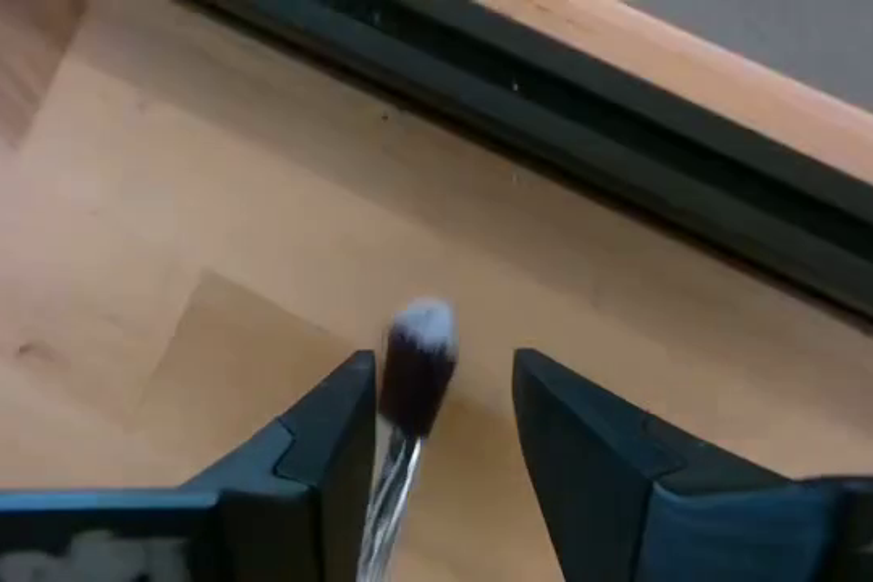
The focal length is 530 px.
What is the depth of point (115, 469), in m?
0.129
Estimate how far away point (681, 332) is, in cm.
12.2
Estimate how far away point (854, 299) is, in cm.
11.3
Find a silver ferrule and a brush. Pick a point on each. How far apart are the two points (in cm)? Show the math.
Silver ferrule: at (398, 474), depth ≈ 12.5 cm
Brush: at (424, 333), depth ≈ 12.2 cm
Difference in the image plane ≈ 3.4 cm
Depth difference = 12.5 − 12.2 = 0.3 cm
Total distance = √(difference in the image plane² + depth difference²) = √(3.4² + 0.3²) = 3.4 cm
